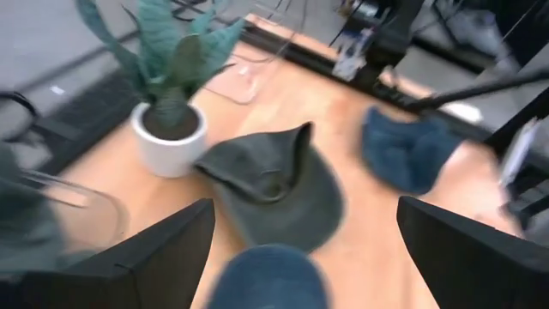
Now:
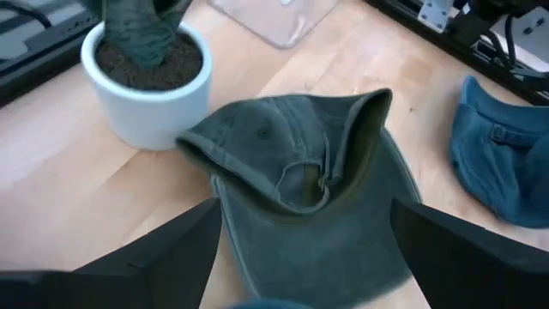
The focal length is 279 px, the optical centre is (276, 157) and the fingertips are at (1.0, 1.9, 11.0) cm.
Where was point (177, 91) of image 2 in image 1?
[190, 138]
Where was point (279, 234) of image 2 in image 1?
[259, 214]
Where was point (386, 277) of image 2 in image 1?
[328, 230]
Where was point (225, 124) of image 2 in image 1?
[218, 154]
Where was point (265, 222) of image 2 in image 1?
[251, 208]
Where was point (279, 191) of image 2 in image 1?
[255, 190]
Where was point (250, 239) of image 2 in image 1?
[243, 218]
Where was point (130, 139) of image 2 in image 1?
[160, 172]
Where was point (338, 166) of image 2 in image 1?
[288, 171]
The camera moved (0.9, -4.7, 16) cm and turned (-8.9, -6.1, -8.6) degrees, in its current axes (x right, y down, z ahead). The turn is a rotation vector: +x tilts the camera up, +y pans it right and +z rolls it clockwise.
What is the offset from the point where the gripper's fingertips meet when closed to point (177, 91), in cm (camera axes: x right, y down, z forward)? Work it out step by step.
Same point in image 1: (190, 138)
Lens distortion: small
Without the rotation = (190, 138) rotated by (8.9, 6.1, 8.6) degrees = (227, 84)
Parallax in x = 227 - 177 = 50 px
Pixels from centre = 227 - 276 = -49 px
Depth = (focal length · move right - pixels from centre · move ahead) / parallax = (279 · 0.9 - (-49) · 16) / 50 = (251.1 - (-784)) / 50 = 1035.1 / 50 = 20.7 cm
Right of the camera = (x - centre x) · depth / focal length = (177 - 276) · 20.7 / 279 = -7.3 cm
Down from the camera = (y - centre y) · depth / focal length = (91 - 157) · 20.7 / 279 = -4.9 cm
Offset = (right, down, depth) - fingertips = (-7.3, -4.9, 20.7) - (1.0, 1.9, 11.0) = (-8.3, -6.8, 9.7) cm
Between the fingers? no
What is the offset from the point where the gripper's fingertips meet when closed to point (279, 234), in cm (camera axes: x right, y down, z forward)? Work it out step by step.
Same point in image 1: (259, 214)
Lens distortion: small
Without the rotation = (259, 214) rotated by (8.9, 6.1, 8.6) degrees = (284, 169)
Parallax in y = 169 - 234 = -65 px
Pixels from centre = 169 - 157 = 12 px
Depth = (focal length · move down - pixels from centre · move ahead) / parallax = (279 · (-4.7) - 12 · 16) / (-65) = (-1311.3 - 192) / (-65) = -1503.3 / (-65) = 23.1 cm
Right of the camera = (x - centre x) · depth / focal length = (279 - 276) · 23.1 / 279 = 0.2 cm
Down from the camera = (y - centre y) · depth / focal length = (234 - 157) · 23.1 / 279 = 6.4 cm
Offset = (right, down, depth) - fingertips = (0.2, 6.4, 23.1) - (1.0, 1.9, 11.0) = (-0.8, 4.5, 12.1) cm
Between the fingers? no
